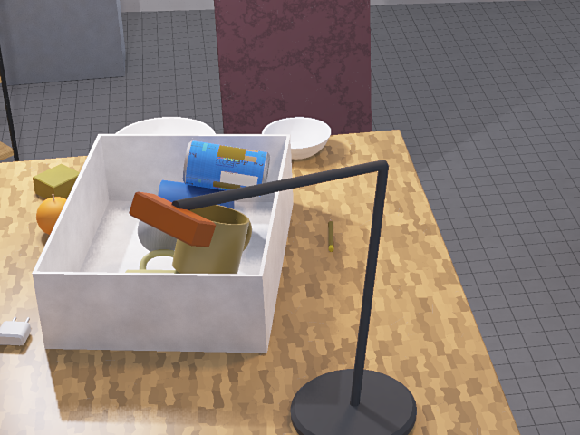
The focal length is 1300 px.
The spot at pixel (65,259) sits 1.83 meters from the camera.
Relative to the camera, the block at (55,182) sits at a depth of 2.08 meters.
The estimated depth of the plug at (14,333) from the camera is 1.75 meters.
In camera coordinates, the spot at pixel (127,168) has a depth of 2.05 meters.
